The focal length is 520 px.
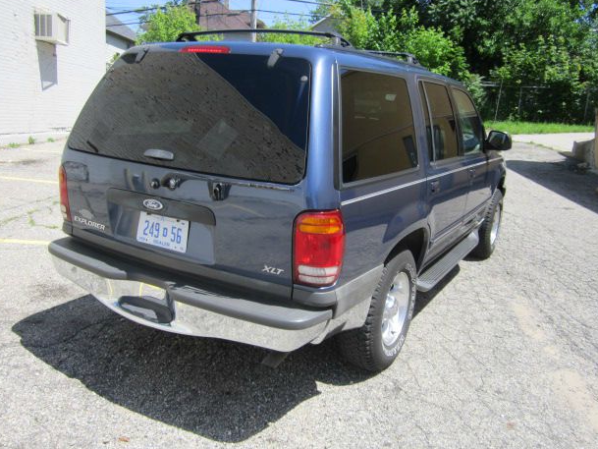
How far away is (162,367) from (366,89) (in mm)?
2067

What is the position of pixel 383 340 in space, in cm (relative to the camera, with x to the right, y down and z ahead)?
(53, 73, 327)

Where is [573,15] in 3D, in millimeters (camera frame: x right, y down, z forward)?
(14383, -10942, 27129)

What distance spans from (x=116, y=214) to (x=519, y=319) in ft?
10.6

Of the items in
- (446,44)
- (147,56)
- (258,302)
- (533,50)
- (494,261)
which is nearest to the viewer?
(258,302)

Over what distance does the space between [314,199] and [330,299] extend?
1.63ft

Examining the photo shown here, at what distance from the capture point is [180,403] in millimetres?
2884

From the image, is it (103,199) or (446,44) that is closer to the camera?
(103,199)

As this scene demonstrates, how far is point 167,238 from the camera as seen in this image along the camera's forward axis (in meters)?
2.76

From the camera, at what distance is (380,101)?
122 inches

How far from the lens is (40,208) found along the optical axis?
21.6 ft

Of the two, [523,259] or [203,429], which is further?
[523,259]

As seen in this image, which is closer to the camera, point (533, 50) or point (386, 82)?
point (386, 82)

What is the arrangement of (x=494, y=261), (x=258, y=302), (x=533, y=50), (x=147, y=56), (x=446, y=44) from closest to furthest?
1. (x=258, y=302)
2. (x=147, y=56)
3. (x=494, y=261)
4. (x=446, y=44)
5. (x=533, y=50)

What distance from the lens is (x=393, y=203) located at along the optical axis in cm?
301

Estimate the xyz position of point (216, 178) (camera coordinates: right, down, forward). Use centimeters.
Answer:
(-41, -23, 257)

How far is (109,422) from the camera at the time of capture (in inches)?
106

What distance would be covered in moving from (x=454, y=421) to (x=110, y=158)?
241cm

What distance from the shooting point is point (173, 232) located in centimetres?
274

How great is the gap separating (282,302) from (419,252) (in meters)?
1.48

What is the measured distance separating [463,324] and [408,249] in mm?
1031

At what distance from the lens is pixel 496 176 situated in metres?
5.53

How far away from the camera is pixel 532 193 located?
981 cm
